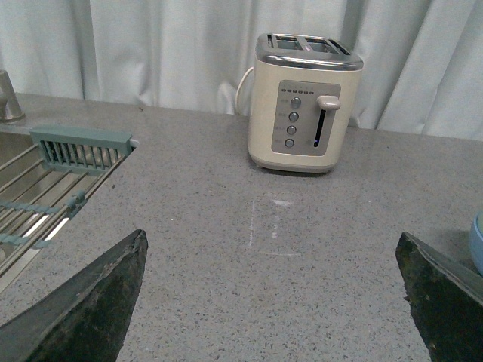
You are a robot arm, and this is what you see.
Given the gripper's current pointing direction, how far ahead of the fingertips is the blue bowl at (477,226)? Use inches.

7.5 in

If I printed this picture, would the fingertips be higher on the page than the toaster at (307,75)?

No

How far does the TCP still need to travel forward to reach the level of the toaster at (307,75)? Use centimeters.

34.1 cm

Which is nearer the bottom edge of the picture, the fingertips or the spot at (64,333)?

The spot at (64,333)

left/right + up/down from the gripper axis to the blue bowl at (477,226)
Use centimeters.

Right by 25.7 cm, down by 14.2 cm

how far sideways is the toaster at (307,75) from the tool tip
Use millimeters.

Right by 79 mm

